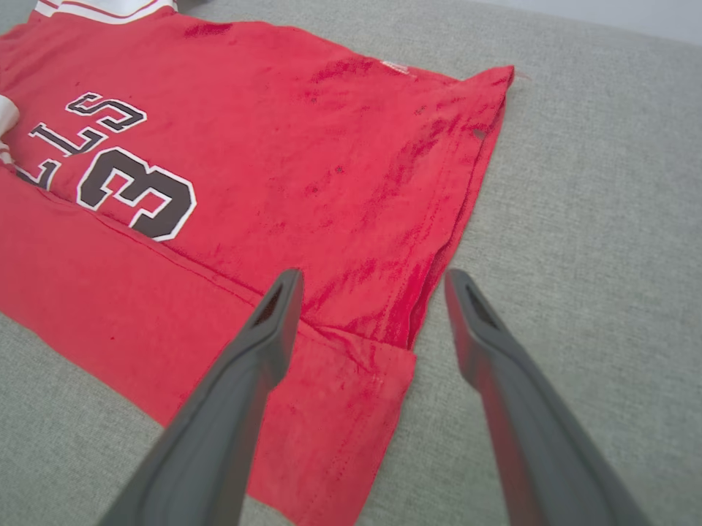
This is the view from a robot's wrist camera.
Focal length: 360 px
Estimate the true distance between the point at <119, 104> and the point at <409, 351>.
That's roughly 0.264m.
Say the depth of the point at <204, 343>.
About 0.181m.
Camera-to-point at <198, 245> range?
I'd say 0.202m.
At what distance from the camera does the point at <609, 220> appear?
Maybe 0.183m.
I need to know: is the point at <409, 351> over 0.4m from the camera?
No
